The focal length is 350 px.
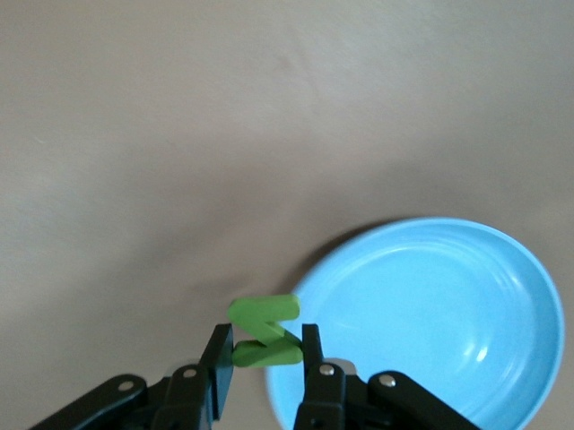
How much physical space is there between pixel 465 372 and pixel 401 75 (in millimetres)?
214

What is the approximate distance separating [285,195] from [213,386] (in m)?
0.123

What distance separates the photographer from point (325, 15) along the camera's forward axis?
196 millimetres

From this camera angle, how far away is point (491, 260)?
0.760 ft

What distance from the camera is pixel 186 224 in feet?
0.715

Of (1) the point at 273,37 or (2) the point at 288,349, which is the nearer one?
(2) the point at 288,349

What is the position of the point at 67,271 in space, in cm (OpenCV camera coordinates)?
(-14.1, 3.5, 21.9)

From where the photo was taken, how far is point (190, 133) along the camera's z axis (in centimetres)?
20.5

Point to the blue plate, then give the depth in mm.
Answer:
[430, 314], 243 mm

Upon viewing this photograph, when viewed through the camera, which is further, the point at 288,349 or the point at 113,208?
the point at 113,208

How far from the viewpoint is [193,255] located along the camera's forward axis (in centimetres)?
22.3

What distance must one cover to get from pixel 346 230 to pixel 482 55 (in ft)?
0.442

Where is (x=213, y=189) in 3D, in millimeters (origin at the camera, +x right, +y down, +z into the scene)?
(-46, -17, 214)

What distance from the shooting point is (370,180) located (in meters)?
0.221

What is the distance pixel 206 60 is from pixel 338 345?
0.201 meters

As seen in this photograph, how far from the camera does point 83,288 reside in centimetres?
22.2

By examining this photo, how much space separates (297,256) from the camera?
0.229 metres
